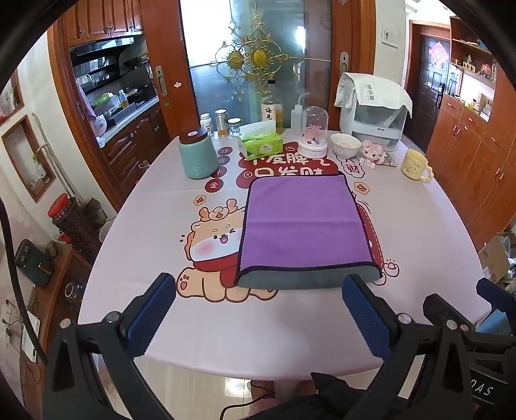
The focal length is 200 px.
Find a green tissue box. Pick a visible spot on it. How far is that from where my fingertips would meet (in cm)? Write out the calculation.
Where the fingertips would meet: pixel (256, 270), depth ~ 13.1 cm
Green tissue box: pixel (255, 146), depth ~ 61.2 cm
Ahead = object depth - fingertip depth = 61.2 - 13.1 = 48.1 cm
Right of the fingertips ~ -0.5 cm
Down from the fingertips ~ -26.8 cm
Total distance = sqrt(ahead**2 + right**2 + down**2) = sqrt(48.1**2 + (-0.5)**2 + (-26.8)**2) = 55.1 cm
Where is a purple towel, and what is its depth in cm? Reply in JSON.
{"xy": [303, 235], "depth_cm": 43.1}
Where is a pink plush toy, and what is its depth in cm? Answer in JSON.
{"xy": [373, 155], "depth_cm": 57.4}
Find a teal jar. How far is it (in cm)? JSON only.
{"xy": [199, 159], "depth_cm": 54.6}
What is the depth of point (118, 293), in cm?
35.3
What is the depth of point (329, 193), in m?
0.513
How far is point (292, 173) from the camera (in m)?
0.589
